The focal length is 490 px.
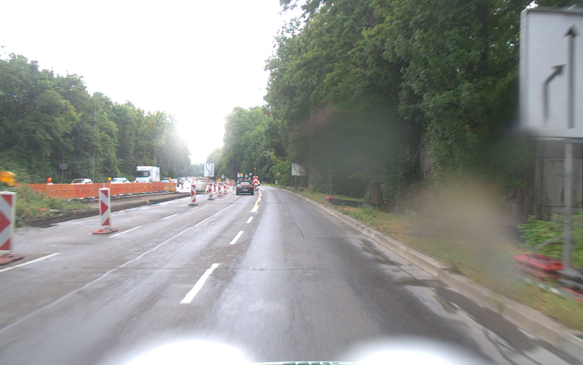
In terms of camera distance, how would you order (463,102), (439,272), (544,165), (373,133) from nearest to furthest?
(439,272) → (463,102) → (544,165) → (373,133)

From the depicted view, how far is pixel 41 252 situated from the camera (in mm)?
10405

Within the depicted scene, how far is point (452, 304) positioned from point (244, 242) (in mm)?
7149

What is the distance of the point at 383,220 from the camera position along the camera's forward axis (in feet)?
54.0

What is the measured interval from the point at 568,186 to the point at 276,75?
39.5 m

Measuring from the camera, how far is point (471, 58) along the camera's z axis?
42.8 ft

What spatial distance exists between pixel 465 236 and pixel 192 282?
8818 millimetres

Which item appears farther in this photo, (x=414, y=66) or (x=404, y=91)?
(x=404, y=91)

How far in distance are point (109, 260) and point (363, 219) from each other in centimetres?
999

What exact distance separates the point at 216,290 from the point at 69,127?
5585 centimetres

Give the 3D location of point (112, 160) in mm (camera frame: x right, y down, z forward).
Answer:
(-27962, -2736, 74660)

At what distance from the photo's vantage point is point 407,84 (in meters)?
18.2

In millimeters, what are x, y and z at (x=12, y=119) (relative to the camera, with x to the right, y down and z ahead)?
(-33842, -6868, 58465)

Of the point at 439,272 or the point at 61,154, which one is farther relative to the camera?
the point at 61,154

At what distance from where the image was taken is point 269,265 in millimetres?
9071

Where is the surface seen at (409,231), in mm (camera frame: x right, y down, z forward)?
(3142, 1378, 13561)

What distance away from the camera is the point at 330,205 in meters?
26.6

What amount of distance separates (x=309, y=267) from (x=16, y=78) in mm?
53385

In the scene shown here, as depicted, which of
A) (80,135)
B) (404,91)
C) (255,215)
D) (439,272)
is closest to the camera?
(439,272)

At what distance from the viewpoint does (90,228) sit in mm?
14963

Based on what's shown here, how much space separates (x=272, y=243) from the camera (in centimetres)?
1226

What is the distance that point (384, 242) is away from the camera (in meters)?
12.1

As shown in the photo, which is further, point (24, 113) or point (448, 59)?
point (24, 113)
